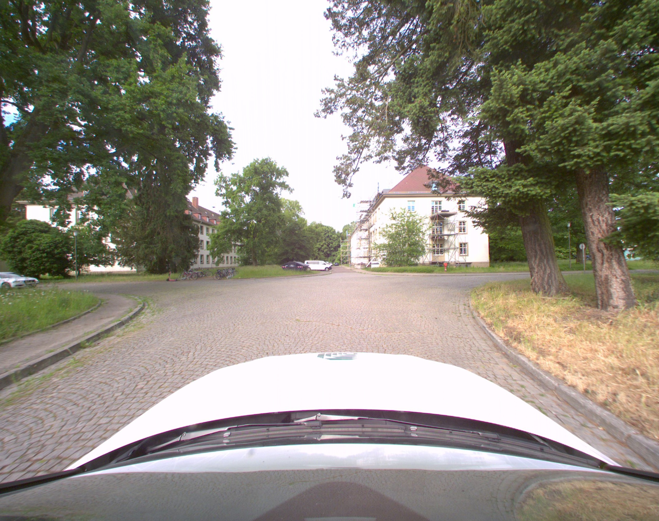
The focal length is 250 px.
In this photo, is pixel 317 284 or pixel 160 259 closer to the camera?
pixel 317 284

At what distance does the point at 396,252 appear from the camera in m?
34.1

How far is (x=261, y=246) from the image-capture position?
4647 cm

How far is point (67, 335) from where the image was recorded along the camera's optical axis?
5550 mm

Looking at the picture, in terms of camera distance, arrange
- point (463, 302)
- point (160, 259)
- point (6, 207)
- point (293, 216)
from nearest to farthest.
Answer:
point (463, 302), point (6, 207), point (160, 259), point (293, 216)

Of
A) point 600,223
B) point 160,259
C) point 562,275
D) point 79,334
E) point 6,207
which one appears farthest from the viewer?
point 160,259

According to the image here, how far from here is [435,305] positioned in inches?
340

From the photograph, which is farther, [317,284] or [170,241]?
[170,241]

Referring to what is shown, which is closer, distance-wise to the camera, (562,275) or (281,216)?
(562,275)

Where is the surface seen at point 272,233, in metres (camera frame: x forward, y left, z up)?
(47.47, 11.78, 4.86)

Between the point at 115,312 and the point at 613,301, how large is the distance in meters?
13.5

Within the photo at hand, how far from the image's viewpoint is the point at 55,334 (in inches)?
222

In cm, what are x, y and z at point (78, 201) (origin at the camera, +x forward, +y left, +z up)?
(1150, 1192, 263)

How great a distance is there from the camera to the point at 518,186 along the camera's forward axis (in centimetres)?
536

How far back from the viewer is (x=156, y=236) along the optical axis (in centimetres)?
2953

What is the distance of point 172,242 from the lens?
30572 mm

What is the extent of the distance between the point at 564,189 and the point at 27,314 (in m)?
13.7

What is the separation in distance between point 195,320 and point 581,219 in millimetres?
9586

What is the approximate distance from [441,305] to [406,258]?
25.4 metres

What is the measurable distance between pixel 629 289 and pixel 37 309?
15.3 m

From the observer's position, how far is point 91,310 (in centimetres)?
847

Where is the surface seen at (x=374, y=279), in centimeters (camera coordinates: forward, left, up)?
(2006, -326, -169)

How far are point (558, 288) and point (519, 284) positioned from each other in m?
3.70
